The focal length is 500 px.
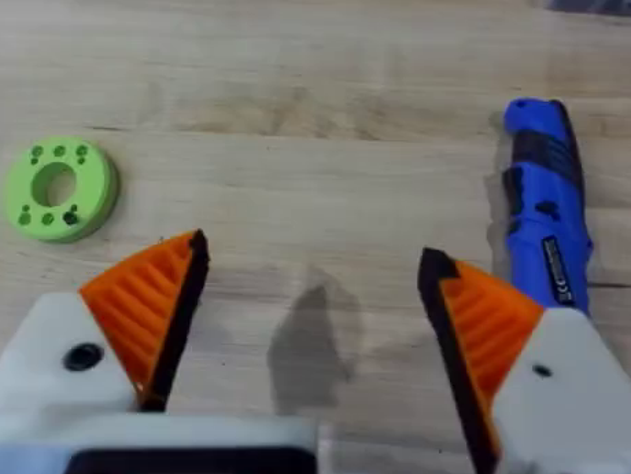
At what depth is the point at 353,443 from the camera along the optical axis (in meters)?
0.35

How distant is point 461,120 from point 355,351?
0.653ft

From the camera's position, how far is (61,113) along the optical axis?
1.417 feet

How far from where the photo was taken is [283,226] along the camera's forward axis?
0.39 metres

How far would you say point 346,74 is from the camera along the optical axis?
0.42 m

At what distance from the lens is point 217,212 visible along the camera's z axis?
398 millimetres

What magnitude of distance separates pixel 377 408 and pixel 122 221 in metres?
0.24

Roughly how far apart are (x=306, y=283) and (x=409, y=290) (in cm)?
7.6

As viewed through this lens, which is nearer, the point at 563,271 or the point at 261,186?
the point at 563,271

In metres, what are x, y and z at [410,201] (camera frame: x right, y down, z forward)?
(0.073, -0.028, 0.387)

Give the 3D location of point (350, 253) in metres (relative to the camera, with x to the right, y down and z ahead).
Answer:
(0.026, 0.012, 0.381)

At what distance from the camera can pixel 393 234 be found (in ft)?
1.25

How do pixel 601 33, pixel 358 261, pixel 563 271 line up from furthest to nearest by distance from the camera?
1. pixel 601 33
2. pixel 358 261
3. pixel 563 271

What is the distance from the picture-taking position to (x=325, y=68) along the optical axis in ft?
1.38

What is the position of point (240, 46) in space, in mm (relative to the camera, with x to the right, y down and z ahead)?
(-65, -167, 434)

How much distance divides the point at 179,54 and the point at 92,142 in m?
0.11

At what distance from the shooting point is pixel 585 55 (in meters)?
0.41

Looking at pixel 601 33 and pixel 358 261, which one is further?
pixel 601 33

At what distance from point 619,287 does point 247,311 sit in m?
0.27

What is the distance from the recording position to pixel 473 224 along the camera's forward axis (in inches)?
14.91

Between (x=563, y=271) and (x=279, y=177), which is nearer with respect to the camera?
(x=563, y=271)

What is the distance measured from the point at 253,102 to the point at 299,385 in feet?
0.76

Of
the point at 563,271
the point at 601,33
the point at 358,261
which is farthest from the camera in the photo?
the point at 601,33
